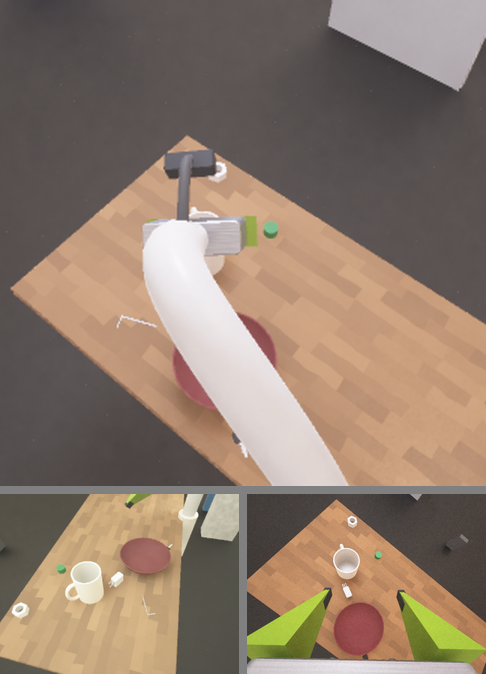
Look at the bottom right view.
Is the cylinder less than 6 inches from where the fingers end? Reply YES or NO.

NO

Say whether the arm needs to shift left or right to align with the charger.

Left

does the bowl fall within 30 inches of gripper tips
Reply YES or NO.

YES

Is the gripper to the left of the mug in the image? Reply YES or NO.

NO

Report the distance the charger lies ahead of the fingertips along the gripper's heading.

8.2 inches

